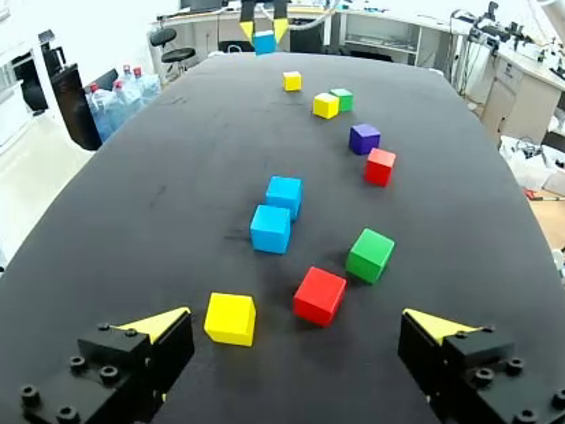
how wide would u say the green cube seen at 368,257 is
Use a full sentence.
Side to side, the width of the green cube seen at 368,257 is about 3.0 cm.

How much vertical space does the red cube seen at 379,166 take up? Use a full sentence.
The red cube seen at 379,166 rises 3.0 cm from the tabletop.

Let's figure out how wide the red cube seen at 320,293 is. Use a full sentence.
Edge to edge, the red cube seen at 320,293 spans 3.1 cm.

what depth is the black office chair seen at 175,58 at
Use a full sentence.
The distance from the camera to the black office chair seen at 175,58 is 208.4 cm.

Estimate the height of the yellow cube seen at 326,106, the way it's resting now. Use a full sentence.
As it sits, the yellow cube seen at 326,106 is 3.1 cm tall.

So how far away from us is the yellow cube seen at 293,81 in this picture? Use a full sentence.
The distance between the camera and the yellow cube seen at 293,81 comes out to 52.6 cm.

